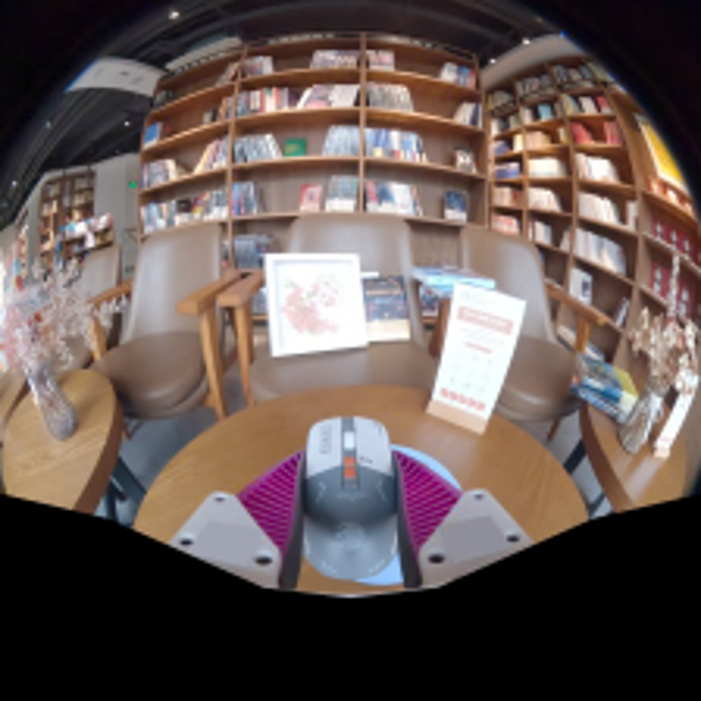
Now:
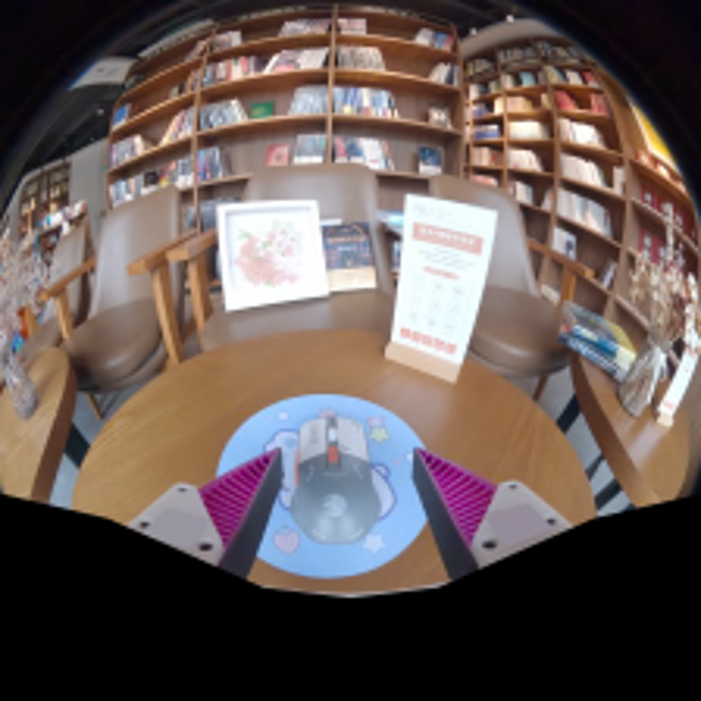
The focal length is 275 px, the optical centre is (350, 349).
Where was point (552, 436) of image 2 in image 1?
[558, 475]
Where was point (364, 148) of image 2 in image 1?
[394, 193]
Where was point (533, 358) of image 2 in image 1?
[548, 405]
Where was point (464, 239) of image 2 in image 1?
[499, 322]
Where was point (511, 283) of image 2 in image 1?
[531, 331]
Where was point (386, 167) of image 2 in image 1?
[414, 212]
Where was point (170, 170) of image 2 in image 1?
[204, 200]
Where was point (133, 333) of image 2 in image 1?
[175, 366]
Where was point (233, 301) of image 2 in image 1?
[278, 348]
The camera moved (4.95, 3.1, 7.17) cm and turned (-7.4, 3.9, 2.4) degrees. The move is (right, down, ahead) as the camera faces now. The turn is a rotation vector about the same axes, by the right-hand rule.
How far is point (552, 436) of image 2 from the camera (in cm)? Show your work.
Match in image 1: (558, 475)
Lens distortion: too large to triangulate
Estimated depth ≈ 25.6 cm
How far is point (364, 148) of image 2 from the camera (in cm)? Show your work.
Match in image 1: (394, 193)
Lens distortion: too large to triangulate
Estimated depth ≈ 134.0 cm
